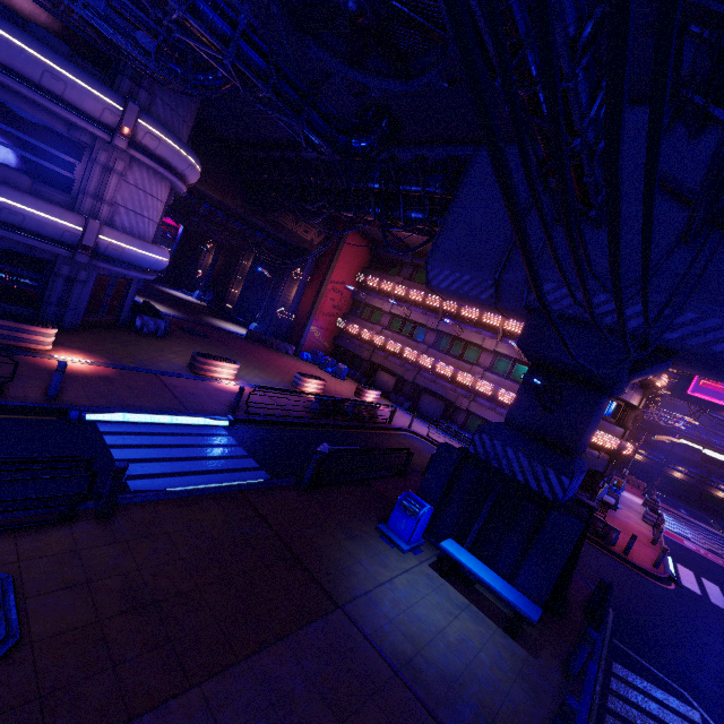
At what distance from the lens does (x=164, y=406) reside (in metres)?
12.1

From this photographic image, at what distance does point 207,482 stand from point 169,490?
4.24 feet

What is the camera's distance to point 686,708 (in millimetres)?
8414

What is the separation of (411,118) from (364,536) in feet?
46.4

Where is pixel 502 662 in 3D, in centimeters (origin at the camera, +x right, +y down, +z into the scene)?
(280, 597, 720)

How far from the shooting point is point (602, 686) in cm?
800

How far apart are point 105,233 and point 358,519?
1462cm

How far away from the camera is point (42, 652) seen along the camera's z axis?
4.33 meters

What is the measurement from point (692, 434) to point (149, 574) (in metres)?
70.2

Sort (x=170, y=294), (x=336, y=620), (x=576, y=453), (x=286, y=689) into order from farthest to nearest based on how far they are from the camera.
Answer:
(x=170, y=294) > (x=576, y=453) > (x=336, y=620) > (x=286, y=689)

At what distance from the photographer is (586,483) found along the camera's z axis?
2352 cm

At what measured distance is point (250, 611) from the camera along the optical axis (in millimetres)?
6000

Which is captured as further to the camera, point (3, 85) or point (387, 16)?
point (3, 85)

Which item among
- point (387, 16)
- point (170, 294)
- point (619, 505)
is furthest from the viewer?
point (170, 294)

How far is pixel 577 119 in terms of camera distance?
5930 millimetres

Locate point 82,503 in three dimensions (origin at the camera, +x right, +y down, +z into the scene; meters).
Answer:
(-5.20, 2.64, 6.72)

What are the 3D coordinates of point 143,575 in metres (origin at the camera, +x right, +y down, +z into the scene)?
(-3.53, 3.44, 5.84)

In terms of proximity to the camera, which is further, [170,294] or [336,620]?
[170,294]

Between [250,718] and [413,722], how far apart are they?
96.1 inches

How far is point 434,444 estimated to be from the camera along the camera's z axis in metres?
22.8

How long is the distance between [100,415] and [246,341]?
20516 millimetres

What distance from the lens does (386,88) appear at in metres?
10.3

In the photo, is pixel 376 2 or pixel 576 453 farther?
pixel 576 453
